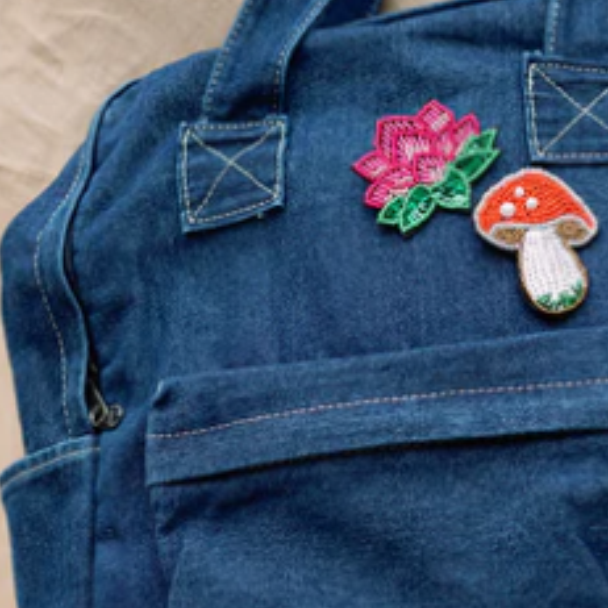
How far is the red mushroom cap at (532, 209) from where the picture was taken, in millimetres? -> 927
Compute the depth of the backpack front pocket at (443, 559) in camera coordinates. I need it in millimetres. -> 888
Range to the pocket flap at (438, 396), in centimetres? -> 90
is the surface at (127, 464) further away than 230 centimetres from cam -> no
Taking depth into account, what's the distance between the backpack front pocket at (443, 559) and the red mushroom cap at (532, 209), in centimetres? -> 15
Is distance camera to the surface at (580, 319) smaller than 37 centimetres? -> no
